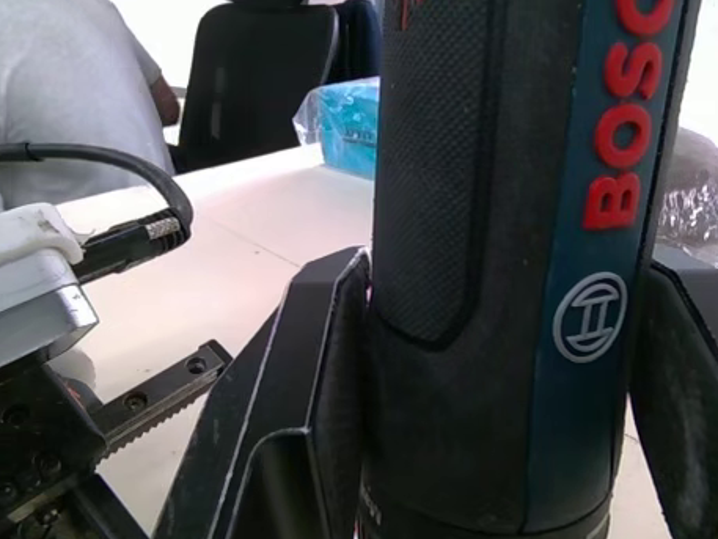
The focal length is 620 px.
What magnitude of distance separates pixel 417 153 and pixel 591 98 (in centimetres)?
1.9

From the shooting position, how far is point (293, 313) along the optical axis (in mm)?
76

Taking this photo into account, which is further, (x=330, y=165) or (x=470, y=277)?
(x=330, y=165)

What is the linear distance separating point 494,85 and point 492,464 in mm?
44

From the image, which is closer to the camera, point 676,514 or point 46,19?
point 676,514

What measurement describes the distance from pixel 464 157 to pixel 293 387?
0.029 metres

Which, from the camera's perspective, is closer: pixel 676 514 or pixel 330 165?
pixel 676 514

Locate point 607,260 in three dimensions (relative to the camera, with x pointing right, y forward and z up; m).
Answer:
(0.027, 0.065, 0.001)

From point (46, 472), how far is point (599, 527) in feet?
0.405

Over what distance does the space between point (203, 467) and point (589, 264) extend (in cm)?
4.4

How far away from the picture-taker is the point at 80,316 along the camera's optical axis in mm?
124

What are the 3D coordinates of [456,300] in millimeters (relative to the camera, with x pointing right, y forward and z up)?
(11, 68, -3)

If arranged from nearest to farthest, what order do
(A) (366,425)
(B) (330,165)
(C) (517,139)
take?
(C) (517,139) → (A) (366,425) → (B) (330,165)

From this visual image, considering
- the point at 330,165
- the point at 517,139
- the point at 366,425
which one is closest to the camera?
the point at 517,139

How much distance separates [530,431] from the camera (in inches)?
2.81

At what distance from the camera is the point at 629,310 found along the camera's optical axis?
70 mm

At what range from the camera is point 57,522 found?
0.157 metres

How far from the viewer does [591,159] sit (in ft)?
0.197

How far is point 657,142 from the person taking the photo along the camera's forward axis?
0.062 m

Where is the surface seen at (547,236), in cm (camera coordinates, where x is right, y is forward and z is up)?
(1.9, 6.2, 0.3)

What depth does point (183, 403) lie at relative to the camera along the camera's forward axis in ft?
0.592

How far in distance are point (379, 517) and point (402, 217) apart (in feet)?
0.145

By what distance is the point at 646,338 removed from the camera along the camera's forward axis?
7.6 centimetres
